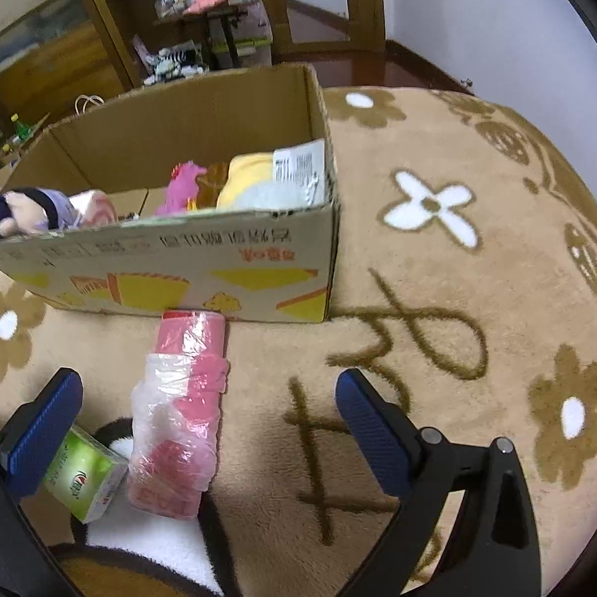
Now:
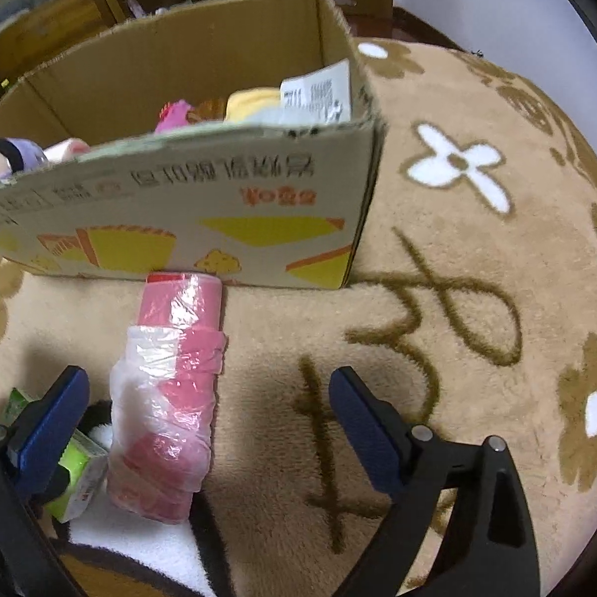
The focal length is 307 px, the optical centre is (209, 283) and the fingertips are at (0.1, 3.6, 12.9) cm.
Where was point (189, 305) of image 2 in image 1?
[199, 337]
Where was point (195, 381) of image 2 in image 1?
[203, 398]
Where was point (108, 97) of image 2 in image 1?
[125, 153]
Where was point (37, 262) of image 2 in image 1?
[63, 297]
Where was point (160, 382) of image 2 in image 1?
[175, 399]
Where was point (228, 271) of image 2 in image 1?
[231, 310]
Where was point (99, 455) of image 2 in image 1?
[120, 463]
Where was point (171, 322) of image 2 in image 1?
[184, 350]
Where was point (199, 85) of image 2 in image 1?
[205, 146]
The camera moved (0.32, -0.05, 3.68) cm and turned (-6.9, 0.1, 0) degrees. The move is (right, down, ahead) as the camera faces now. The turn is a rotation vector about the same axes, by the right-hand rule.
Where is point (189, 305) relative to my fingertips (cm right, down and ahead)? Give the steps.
Match in image 1: (199, 337)
Lens distortion: too large to triangulate
Depth by eye ≈ 15.5 cm
Right of the camera = (x - centre x) * depth / focal length = (189 - 209) * 15.5 / 307 = -1.0 cm
Down from the camera = (y - centre y) * depth / focal length = (305 - 283) * 15.5 / 307 = 1.1 cm
Offset = (right, down, depth) - fingertips = (-1.0, 1.1, 15.5) - (0.1, 3.6, 12.9) = (-1.1, -2.5, 2.6) cm
If I closed now, would that point be between the fingertips? no
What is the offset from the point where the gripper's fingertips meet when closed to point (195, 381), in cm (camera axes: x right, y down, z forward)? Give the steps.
Match in image 1: (203, 398)
Lens distortion: too large to triangulate
Depth by eye ≈ 14.3 cm
Right of the camera = (x - centre x) * depth / focal length = (195 - 209) * 14.3 / 307 = -0.7 cm
Down from the camera = (y - centre y) * depth / focal length = (381 - 283) * 14.3 / 307 = 4.6 cm
Offset = (right, down, depth) - fingertips = (-0.7, 4.6, 14.3) - (0.1, 3.6, 12.9) = (-0.8, 1.0, 1.4) cm
If I closed now, would that point be between the fingertips? maybe
